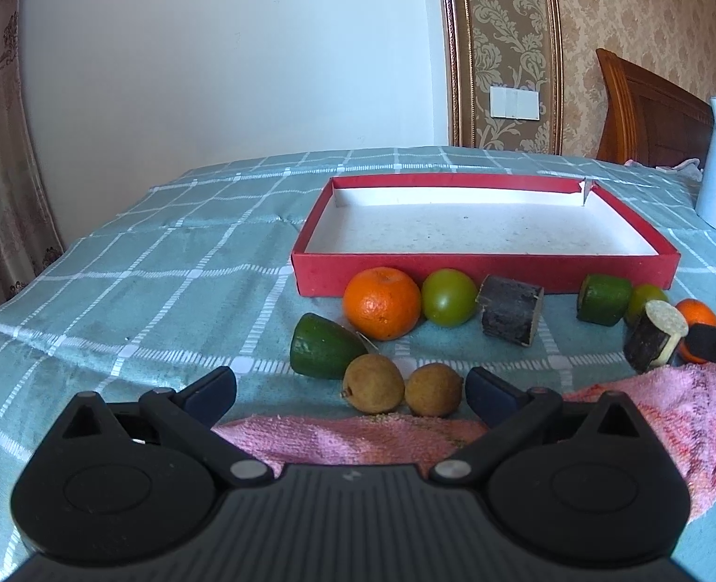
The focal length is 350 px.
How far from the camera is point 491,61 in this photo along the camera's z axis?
72.9 cm

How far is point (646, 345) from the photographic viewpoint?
5.65 inches

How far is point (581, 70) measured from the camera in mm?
804

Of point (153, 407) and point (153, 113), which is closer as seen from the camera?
point (153, 407)

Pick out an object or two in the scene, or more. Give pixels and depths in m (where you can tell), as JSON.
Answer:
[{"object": "red box", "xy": [483, 269]}, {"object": "green fruit", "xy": [450, 298], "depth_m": 0.188}]

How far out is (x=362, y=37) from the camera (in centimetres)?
72.6

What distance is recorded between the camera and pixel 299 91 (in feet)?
2.556

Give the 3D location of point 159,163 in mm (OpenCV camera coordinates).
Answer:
(-540, -347, 794)

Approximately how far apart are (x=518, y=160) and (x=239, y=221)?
0.493 metres

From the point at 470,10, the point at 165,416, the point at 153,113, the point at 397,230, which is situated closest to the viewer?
the point at 165,416

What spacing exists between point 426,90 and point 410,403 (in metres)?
0.923

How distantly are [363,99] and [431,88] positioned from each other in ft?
0.641

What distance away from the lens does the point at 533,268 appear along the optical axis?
0.674ft

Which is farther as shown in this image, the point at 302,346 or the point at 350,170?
the point at 350,170

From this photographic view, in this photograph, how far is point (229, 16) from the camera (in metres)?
0.632

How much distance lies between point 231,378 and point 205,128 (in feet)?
2.839

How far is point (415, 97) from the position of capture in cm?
83.5

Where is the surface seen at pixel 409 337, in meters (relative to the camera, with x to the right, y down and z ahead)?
(0.029, 0.027, 0.198)
